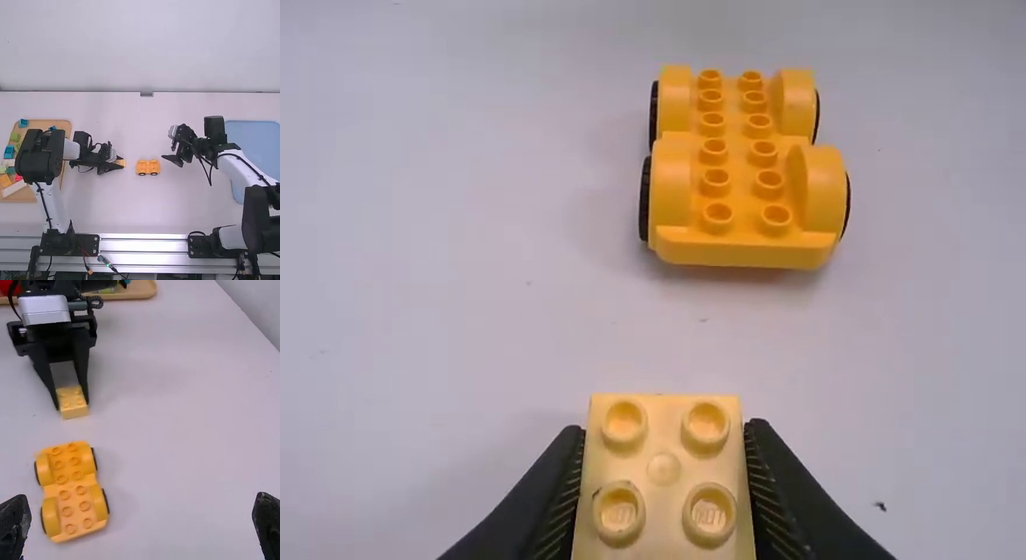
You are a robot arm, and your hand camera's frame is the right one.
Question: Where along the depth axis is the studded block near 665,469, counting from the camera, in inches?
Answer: Roughly 3.4 inches from the viewpoint.

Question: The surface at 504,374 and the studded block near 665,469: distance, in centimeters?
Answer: 5.6 centimeters

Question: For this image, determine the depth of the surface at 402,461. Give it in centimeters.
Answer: 10.7 centimeters.

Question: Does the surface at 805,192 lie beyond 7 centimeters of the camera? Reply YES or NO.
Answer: YES

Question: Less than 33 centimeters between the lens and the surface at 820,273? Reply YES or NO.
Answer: YES

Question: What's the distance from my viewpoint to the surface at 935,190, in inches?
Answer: Somewhere near 6.8 inches.

